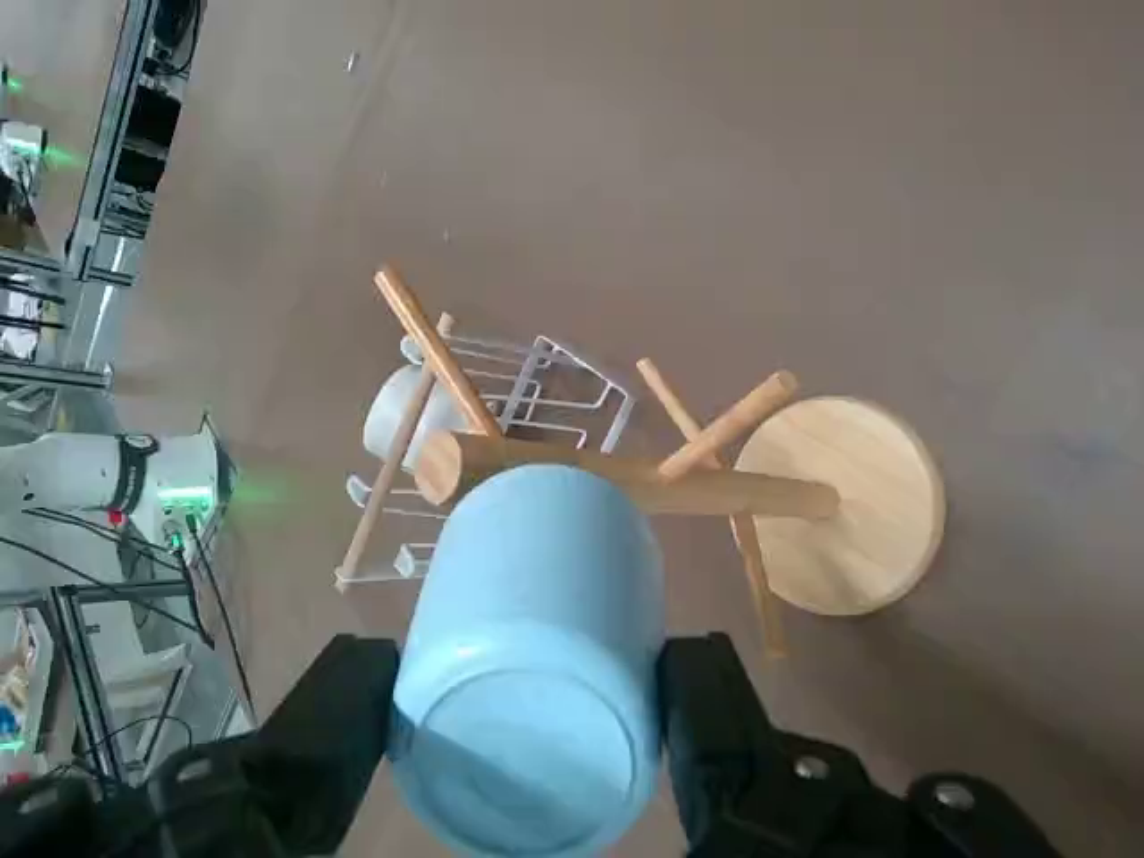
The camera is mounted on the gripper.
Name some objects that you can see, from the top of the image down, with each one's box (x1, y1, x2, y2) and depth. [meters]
- wooden mug tree: [336, 266, 946, 658]; 0.461 m
- white wire dish rack: [347, 336, 635, 583]; 0.675 m
- white cup: [363, 365, 467, 470]; 0.569 m

